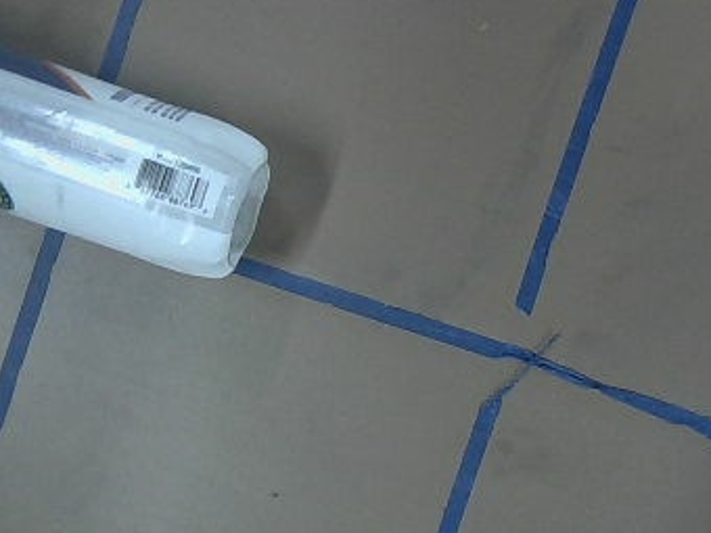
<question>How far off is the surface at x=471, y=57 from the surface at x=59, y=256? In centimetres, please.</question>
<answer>~24.0 cm</answer>
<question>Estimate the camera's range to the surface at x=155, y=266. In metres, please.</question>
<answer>~0.522 m</answer>
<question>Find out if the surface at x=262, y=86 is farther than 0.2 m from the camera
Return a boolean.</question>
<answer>true</answer>
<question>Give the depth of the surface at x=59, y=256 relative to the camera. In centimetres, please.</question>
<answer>~52.5 cm</answer>
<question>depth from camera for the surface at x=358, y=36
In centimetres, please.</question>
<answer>~51.4 cm</answer>
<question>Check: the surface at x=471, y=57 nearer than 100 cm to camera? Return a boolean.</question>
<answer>true</answer>
